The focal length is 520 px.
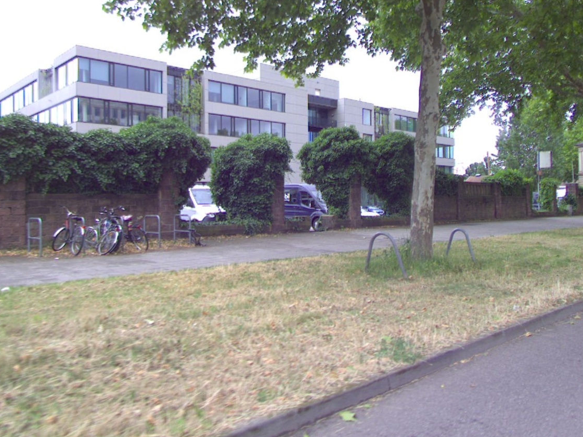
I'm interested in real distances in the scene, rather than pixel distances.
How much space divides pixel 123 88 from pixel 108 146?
3986cm

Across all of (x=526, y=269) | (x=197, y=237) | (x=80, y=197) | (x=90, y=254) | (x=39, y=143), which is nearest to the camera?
(x=526, y=269)

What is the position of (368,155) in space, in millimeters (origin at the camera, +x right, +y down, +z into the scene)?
(3390, -2707, 22877)

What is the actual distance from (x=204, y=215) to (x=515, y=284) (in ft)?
49.3

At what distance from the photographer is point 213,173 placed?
64.3 ft

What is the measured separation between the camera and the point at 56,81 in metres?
51.9

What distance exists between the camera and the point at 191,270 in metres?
9.38

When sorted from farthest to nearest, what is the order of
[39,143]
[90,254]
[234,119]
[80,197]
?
[234,119] → [80,197] → [39,143] → [90,254]

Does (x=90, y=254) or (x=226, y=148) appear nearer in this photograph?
(x=90, y=254)

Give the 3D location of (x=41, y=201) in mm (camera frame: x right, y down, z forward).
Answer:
(-6759, -427, 13588)

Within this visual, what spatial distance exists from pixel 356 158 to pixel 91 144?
12005 mm

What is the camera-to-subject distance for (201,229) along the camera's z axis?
1705cm

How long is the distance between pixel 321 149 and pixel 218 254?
11389mm

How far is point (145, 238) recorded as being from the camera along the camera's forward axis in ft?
47.7

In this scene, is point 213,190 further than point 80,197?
Yes

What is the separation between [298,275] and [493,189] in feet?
87.1

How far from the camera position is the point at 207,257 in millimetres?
11879

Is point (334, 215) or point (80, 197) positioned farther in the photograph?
point (334, 215)

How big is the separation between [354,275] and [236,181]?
412 inches

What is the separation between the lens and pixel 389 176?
2587cm

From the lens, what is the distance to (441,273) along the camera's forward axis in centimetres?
918

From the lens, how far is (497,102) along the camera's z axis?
2871 centimetres

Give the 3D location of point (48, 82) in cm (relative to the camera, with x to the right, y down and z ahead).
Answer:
(-2627, -1412, 5366)
